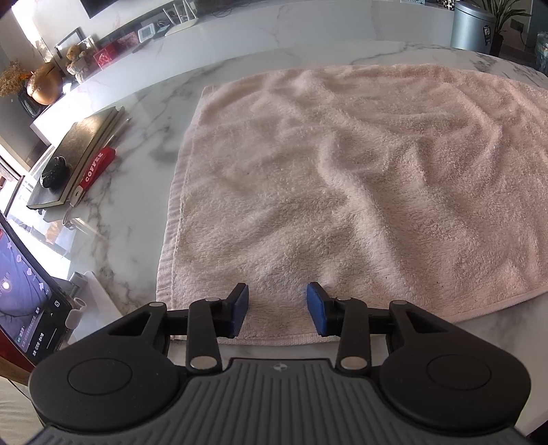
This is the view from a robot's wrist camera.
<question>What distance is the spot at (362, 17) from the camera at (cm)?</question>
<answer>93.3cm.</answer>
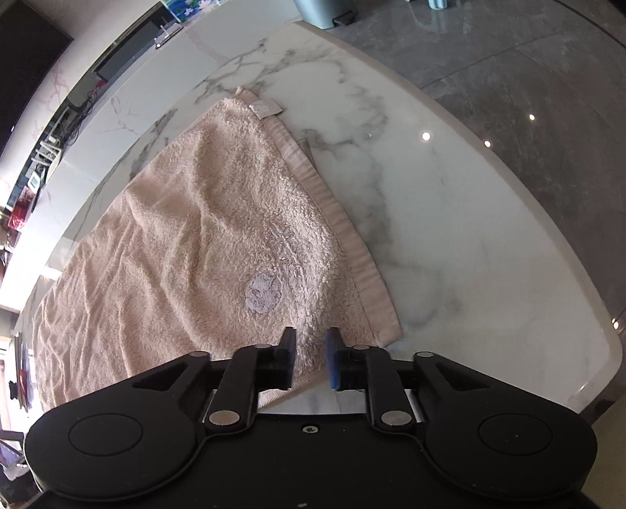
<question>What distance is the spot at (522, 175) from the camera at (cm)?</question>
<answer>52.4cm.</answer>
